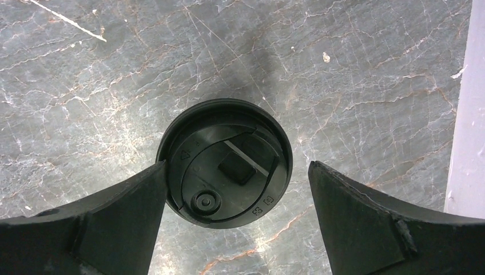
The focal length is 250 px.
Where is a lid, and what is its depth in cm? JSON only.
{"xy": [225, 163], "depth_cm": 15.4}
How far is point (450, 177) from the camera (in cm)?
29.7
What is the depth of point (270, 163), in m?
0.158
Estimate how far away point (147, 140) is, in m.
0.242
